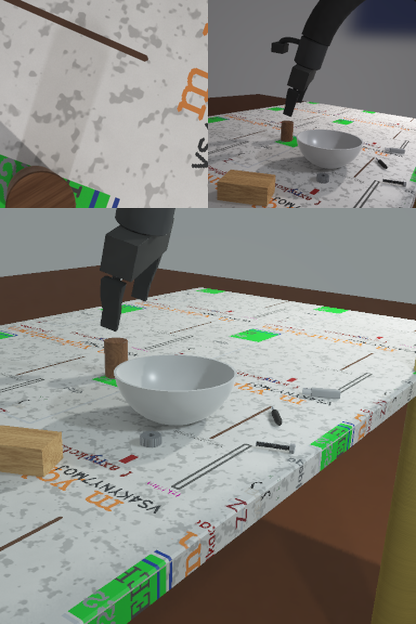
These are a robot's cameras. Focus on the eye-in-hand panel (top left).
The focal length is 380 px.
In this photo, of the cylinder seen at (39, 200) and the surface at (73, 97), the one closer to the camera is the cylinder seen at (39, 200).
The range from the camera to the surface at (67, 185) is 18.0 cm.
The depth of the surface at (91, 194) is 23.5 cm.
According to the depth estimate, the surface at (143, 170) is 24.4 cm from the camera.
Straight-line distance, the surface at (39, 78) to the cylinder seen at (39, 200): 8.6 cm.
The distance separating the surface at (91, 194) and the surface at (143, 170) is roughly 3.7 cm.
